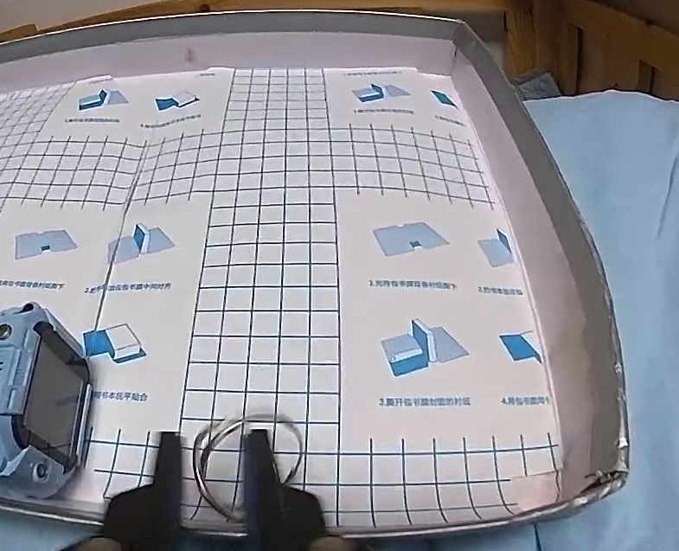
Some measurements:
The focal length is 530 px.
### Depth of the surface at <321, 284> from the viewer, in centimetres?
18.6 cm.

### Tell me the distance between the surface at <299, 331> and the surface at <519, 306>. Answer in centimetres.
8.1 cm.

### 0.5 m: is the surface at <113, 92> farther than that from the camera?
No.

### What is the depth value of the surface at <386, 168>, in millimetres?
230 mm.

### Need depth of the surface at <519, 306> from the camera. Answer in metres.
0.187 m.

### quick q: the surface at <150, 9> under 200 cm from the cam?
Yes.

